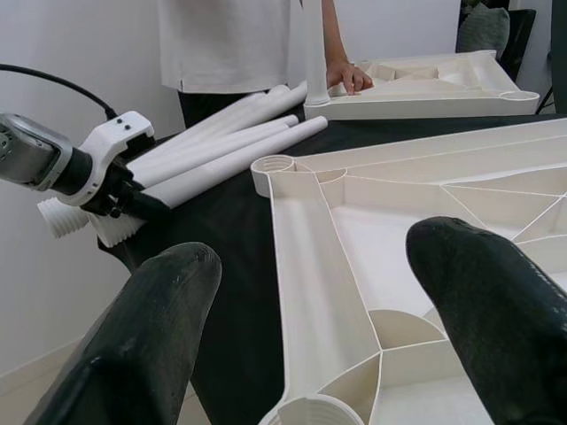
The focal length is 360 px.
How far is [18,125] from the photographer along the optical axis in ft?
1.03

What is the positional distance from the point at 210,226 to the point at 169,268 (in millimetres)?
373

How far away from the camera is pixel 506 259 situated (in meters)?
0.07

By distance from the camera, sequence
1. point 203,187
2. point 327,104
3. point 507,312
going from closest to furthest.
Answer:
1. point 507,312
2. point 203,187
3. point 327,104

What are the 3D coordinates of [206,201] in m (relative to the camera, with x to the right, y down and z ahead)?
(-0.107, -0.009, 0.498)

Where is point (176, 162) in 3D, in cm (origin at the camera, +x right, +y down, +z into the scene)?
(-15.4, -6.5, 51.3)

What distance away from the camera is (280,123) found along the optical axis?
0.67 meters

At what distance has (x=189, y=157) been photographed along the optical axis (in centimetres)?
52.9

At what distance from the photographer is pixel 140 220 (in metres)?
0.45

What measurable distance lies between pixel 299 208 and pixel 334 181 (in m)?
0.05

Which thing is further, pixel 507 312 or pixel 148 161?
pixel 148 161

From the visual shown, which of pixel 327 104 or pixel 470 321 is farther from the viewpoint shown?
pixel 327 104

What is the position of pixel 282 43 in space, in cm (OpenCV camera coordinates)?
(-0.5, -37.9, 82.7)

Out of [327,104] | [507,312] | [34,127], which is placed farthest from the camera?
[327,104]

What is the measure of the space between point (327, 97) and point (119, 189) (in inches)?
18.66

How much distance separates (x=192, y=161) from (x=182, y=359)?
47.3 cm

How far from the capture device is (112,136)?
0.38 meters

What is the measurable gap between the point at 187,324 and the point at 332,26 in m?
0.91

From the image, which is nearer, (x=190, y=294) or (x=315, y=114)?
(x=190, y=294)

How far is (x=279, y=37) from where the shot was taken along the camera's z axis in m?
0.82

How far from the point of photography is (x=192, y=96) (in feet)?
2.72

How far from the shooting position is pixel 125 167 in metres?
0.41
